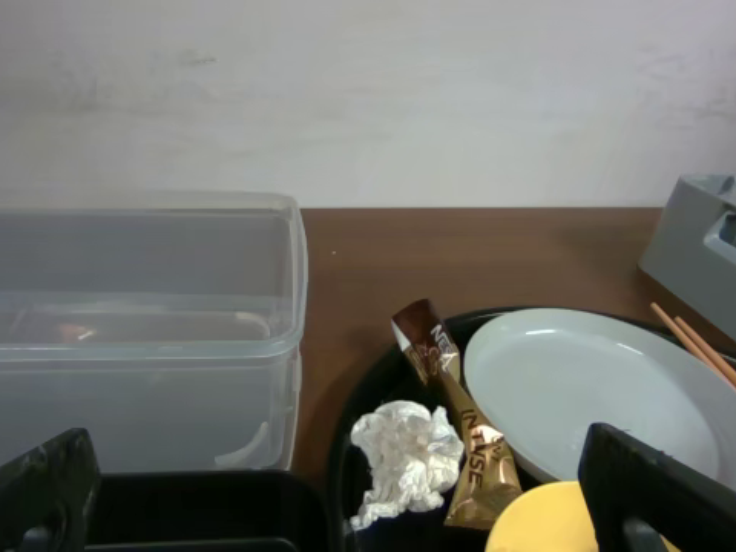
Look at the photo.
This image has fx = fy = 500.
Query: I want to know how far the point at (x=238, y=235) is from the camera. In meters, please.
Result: 0.385 meters
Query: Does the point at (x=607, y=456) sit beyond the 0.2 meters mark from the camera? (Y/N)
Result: N
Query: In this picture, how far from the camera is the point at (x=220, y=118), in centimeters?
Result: 55.9 centimeters
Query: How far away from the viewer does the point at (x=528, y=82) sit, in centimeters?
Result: 60.7 centimeters
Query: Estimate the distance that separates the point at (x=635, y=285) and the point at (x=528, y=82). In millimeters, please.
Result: 270 millimeters
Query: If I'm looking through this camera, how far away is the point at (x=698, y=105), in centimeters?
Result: 66.6 centimeters
